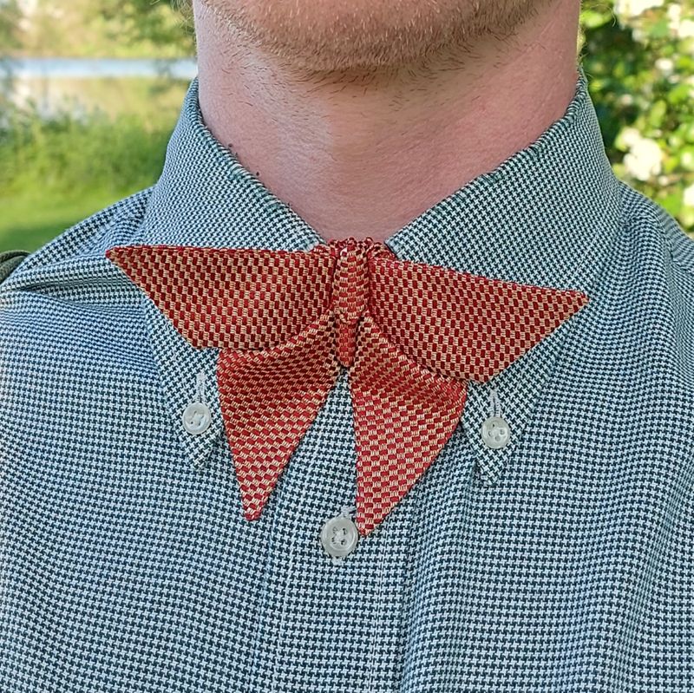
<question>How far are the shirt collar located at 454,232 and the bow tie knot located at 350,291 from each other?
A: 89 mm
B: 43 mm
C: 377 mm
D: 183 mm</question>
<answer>B</answer>
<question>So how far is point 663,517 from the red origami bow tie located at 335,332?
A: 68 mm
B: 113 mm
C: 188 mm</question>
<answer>B</answer>
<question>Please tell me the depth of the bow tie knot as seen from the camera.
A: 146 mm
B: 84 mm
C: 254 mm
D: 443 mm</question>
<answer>D</answer>
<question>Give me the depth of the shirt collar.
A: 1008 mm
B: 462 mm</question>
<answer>B</answer>
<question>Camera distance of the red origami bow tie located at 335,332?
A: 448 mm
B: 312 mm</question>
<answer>A</answer>
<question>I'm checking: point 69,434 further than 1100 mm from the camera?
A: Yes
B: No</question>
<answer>B</answer>
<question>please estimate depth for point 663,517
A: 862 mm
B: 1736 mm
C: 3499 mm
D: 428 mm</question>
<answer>D</answer>
